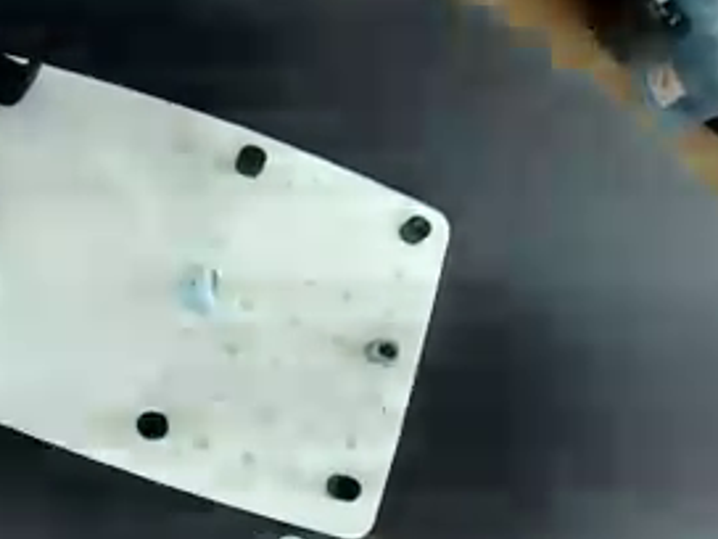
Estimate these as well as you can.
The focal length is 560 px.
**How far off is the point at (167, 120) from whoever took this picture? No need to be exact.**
Estimated at 9 inches.

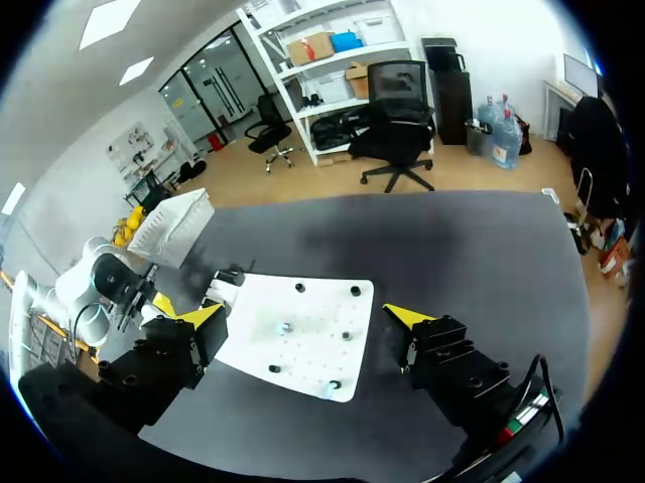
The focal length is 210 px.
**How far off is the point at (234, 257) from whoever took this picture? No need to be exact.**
Estimated at 16 inches.

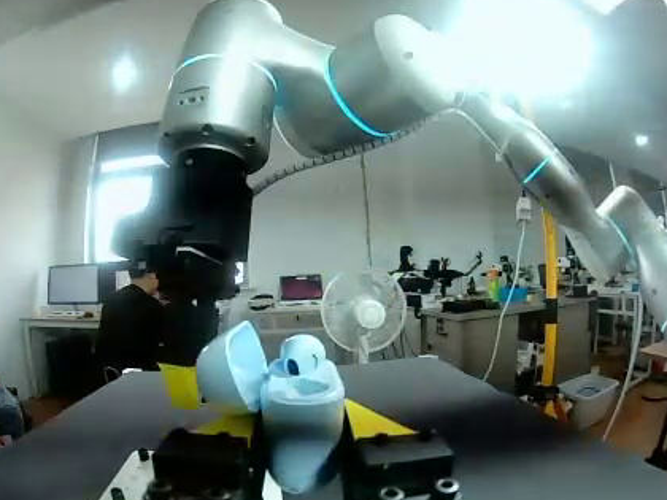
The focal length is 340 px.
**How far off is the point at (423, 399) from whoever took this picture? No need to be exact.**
Estimated at 18 inches.

